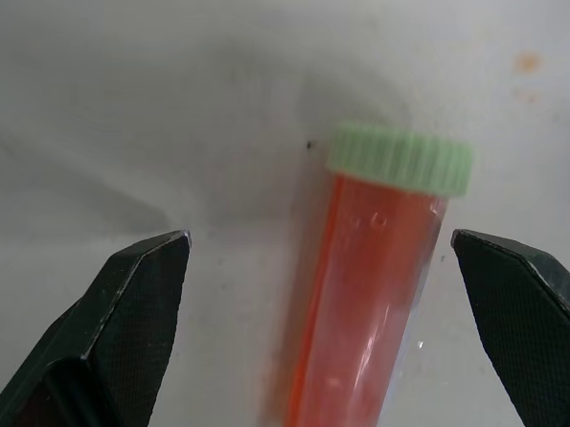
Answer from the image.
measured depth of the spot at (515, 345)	7.4 centimeters
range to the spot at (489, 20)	10.4 centimeters
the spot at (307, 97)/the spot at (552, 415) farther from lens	the spot at (307, 97)
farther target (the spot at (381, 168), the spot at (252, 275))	the spot at (252, 275)
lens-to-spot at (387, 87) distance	10.3 centimeters
